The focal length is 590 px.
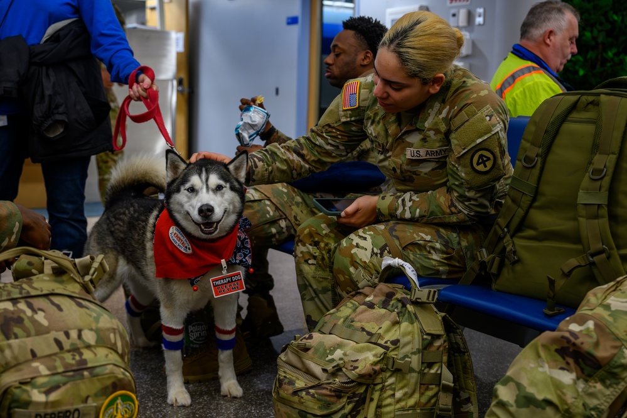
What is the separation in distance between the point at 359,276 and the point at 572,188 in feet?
2.17

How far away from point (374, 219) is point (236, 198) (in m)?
0.49

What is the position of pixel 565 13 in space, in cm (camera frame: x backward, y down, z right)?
(-315, -105, 136)

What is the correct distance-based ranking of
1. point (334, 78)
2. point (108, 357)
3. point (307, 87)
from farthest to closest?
1. point (307, 87)
2. point (334, 78)
3. point (108, 357)

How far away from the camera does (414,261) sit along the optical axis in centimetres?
181

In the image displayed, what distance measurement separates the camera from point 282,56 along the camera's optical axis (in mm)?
6461

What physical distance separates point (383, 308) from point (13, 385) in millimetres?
885

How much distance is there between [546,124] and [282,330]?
5.27ft

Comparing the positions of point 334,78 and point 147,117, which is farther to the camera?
point 334,78

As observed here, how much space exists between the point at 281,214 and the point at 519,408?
146cm

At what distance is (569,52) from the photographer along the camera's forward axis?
10.6 ft

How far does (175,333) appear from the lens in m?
2.08

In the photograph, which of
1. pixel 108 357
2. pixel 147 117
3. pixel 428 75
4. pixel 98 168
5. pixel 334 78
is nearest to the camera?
pixel 108 357

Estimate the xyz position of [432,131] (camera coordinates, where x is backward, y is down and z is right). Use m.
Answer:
(-1.89, -0.25, 0.38)

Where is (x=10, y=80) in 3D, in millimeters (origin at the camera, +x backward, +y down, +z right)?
(-2084, -456, -1080)

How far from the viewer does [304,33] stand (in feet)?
19.9

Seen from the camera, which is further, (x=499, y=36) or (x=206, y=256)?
(x=499, y=36)

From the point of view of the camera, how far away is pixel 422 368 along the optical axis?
4.89 ft

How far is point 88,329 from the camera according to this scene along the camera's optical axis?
1241mm

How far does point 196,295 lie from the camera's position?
2.09m

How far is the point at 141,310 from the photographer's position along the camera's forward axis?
8.42 feet

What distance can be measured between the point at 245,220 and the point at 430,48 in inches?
38.2

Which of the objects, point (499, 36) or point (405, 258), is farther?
point (499, 36)
